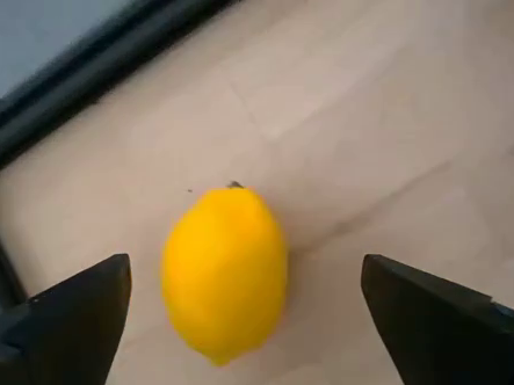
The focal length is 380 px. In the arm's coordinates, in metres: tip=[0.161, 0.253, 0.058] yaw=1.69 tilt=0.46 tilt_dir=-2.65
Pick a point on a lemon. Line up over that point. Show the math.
Lemon: at (225, 251)
Going straight down, the gripper lands at: (254, 271)
Offset right in the picture ≈ -0.009 m
Offset up in the picture ≈ 0.007 m
Picture right, in the arm's axes = (cos(yaw), sin(yaw)) = (cos(1.69), sin(1.69)) = (-0.119, 0.993)
Picture up, in the arm's axes = (-sin(yaw), cos(yaw)) = (-0.993, -0.119)
Move = offset right × picture right + offset up × picture up = -0.009 × (-0.119, 0.993) + 0.007 × (-0.993, -0.119) = (-0.006, -0.010) m
Goal = tip + move = (0.161, 0.253) + (-0.006, -0.010) = (0.155, 0.243) m
Length of the move = √((-0.006)² + (-0.010)²) = 0.012 m
Already lined up (within 0.02 m)? 0.012 < 0.02, so yes
